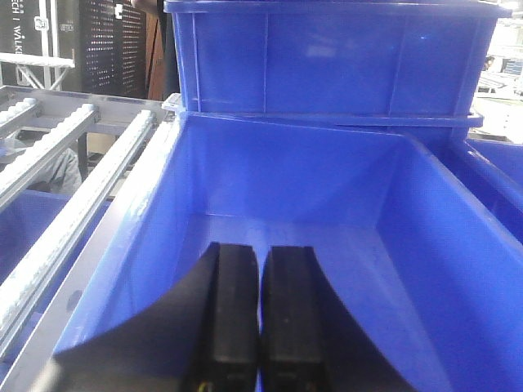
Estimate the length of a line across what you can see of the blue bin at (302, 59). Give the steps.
True span ~ 42.3 cm
Opposite edges: (178, 59), (484, 59)
Span in the image = 484 - 178 = 306 px
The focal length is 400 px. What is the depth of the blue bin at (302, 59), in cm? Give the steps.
Distance from the camera = focal length * true span / span in the image = 400 * 42.3 / 306 = 55.3 cm
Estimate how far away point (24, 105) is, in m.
0.975
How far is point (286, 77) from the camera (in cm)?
57.5
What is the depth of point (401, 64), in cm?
56.4
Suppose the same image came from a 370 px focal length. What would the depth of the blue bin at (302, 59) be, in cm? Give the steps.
Distance from the camera = focal length * true span / span in the image = 370 * 42.3 / 306 = 51.1 cm
